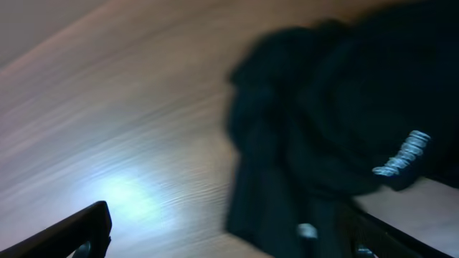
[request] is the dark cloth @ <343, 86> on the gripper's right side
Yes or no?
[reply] yes
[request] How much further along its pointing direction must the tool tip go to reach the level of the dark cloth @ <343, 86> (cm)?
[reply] 14.7 cm
